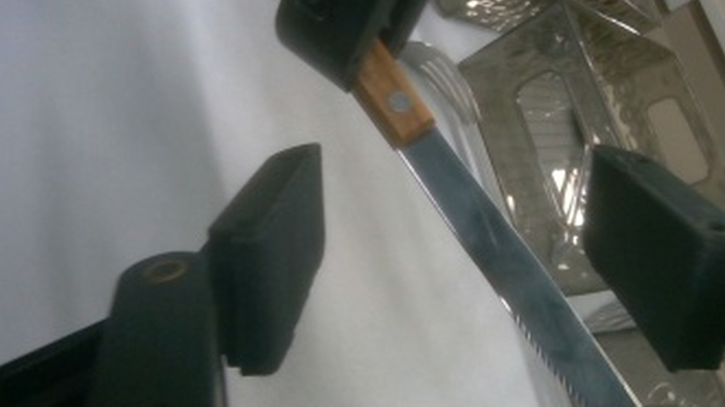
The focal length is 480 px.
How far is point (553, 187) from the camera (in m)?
0.254
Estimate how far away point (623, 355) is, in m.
0.231
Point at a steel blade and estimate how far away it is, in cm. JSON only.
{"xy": [557, 335], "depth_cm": 9.1}
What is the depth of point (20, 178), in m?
0.121
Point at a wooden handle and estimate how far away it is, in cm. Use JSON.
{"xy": [386, 97], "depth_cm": 12.3}
